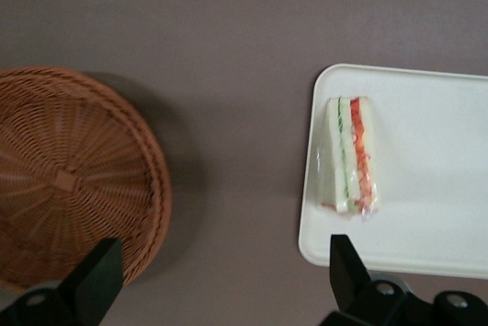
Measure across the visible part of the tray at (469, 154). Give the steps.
Physical span ≈ 27.0 cm
Edge pixels: (430, 274), (447, 74)
Apparent span = √((447 - 430)² + (274 - 74)²) = 201 px
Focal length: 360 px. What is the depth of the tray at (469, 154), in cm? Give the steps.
Depth = focal length × physical span / apparent span = 360 × 27.0 / 201 = 48.4 cm
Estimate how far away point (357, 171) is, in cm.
38.2
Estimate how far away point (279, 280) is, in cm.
49.5
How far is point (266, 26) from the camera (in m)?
0.438
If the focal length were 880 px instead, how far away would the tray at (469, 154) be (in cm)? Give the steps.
Depth = focal length × physical span / apparent span = 880 × 27.0 / 201 = 118.2 cm
